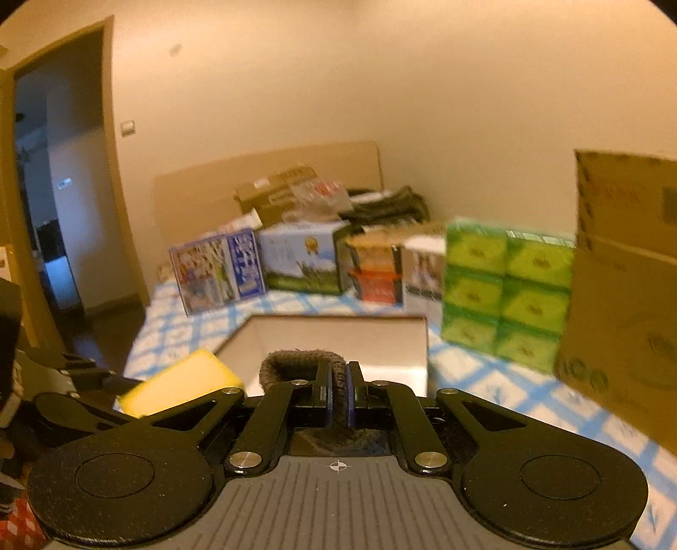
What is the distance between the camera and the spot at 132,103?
1262 millimetres
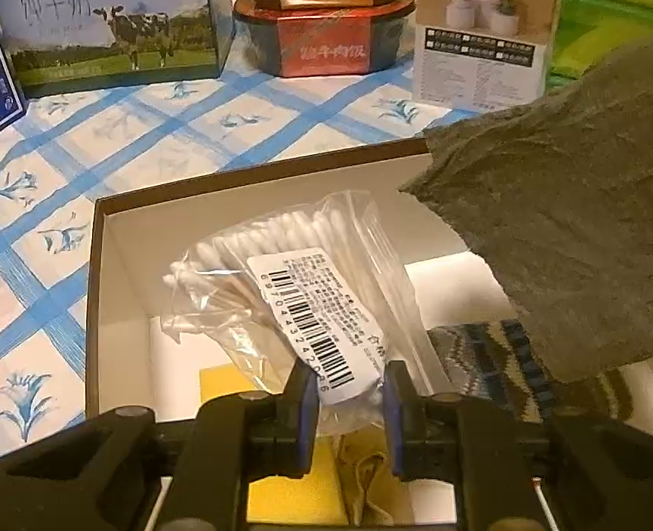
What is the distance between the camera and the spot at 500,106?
548 millimetres
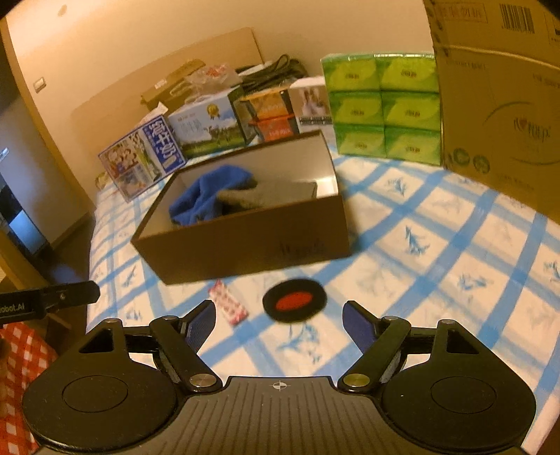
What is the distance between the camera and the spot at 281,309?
349 millimetres
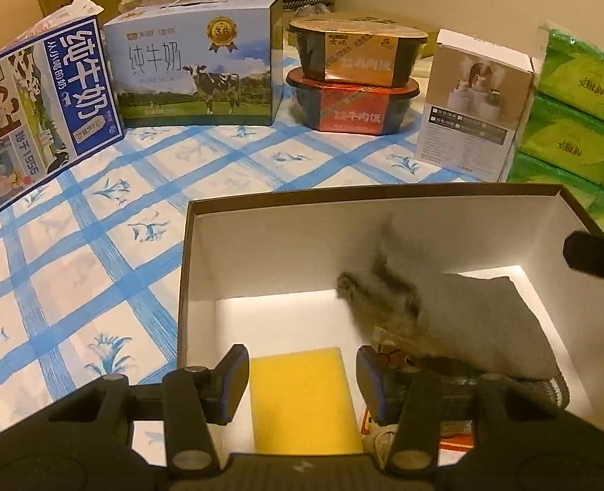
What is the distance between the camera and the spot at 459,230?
319 millimetres
